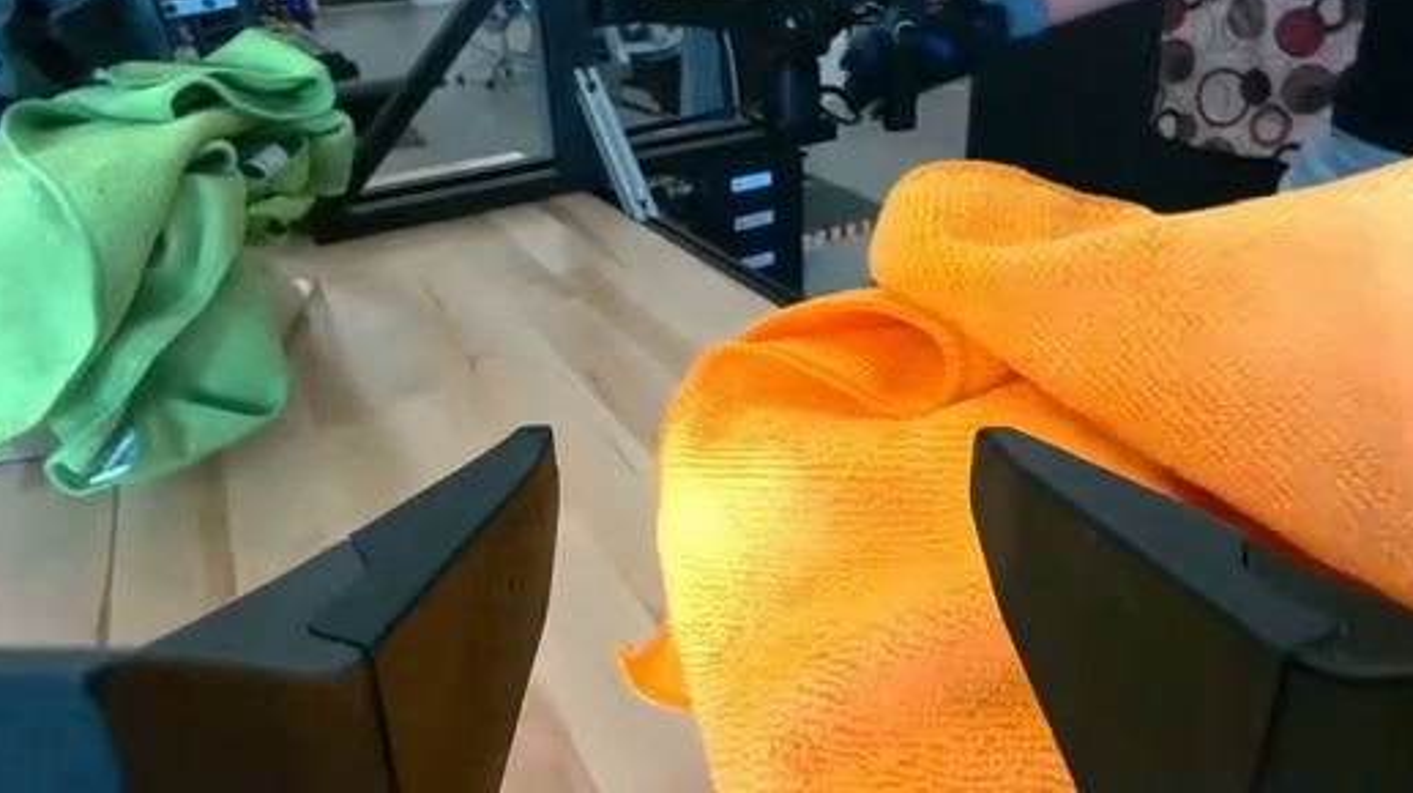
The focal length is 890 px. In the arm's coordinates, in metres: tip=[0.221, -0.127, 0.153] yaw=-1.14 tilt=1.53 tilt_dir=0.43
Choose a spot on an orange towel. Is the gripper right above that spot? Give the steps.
Orange towel: at (1277, 351)
Going straight down, the gripper lands: below the picture
Gap right in the picture ≈ 0.088 m
Gap up in the picture ≈ 0.039 m
Picture right, in the arm's axes = (cos(yaw), sin(yaw)) = (cos(-1.14), sin(-1.14)) = (0.418, -0.909)
Picture up, in the arm's axes = (-sin(yaw), cos(yaw)) = (0.909, 0.418)
Move = gap right × picture right + gap up × picture up = 0.088 × (0.418, -0.909) + 0.039 × (0.909, 0.418) = (0.072, -0.064) m
Target = tip + move = (0.221, -0.127) + (0.072, -0.064) = (0.293, -0.191) m
Length of the move = √(0.072² + (-0.064)²) = 0.096 m
Lined up (within 0.02 m)? 0.096 ≥ 0.02, so no
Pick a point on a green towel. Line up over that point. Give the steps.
Green towel: at (28, 269)
Going straight down, the gripper lands: below the picture
Gap right in the picture ≈ -0.281 m
Gap up in the picture ≈ 0.243 m
Picture right, in the arm's axes = (cos(yaw), sin(yaw)) = (cos(-1.14), sin(-1.14)) = (0.418, -0.909)
Picture up, in the arm's axes = (-sin(yaw), cos(yaw)) = (0.909, 0.418)
Move = gap right × picture right + gap up × picture up = -0.281 × (0.418, -0.909) + 0.243 × (0.909, 0.418) = (0.103, 0.357) m
Target = tip + move = (0.221, -0.127) + (0.103, 0.357) = (0.324, 0.230) m
Length of the move = √(0.103² + 0.357²) = 0.372 m
Lined up to begin with (within 0.02 m)? 0.372 ≥ 0.02, so no
